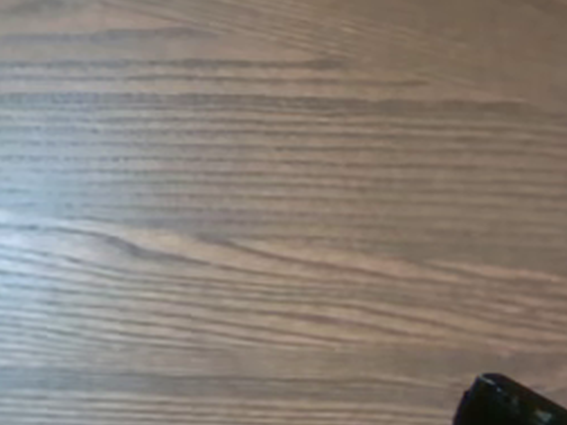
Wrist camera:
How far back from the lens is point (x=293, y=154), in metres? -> 0.443 m.
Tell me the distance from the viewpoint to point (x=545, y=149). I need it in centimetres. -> 57.0 cm.
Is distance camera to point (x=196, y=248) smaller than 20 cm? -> No.
